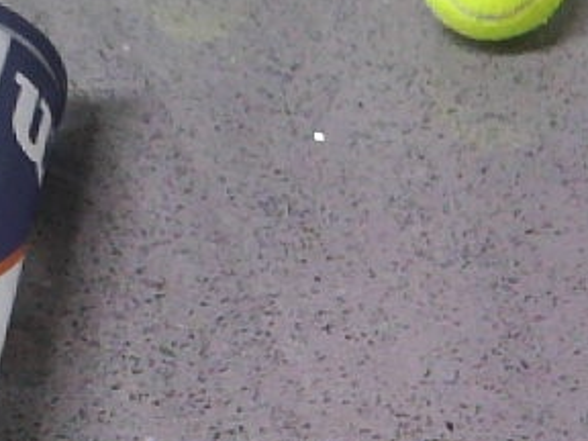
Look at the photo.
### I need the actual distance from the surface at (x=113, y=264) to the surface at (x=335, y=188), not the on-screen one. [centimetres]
9

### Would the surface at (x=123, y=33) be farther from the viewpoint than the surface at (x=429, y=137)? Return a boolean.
true

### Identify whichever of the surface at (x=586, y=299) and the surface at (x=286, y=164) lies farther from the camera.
surface at (x=286, y=164)

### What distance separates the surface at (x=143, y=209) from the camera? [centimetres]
40

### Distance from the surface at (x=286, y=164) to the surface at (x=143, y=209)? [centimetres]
6

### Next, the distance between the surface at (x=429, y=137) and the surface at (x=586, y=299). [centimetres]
10

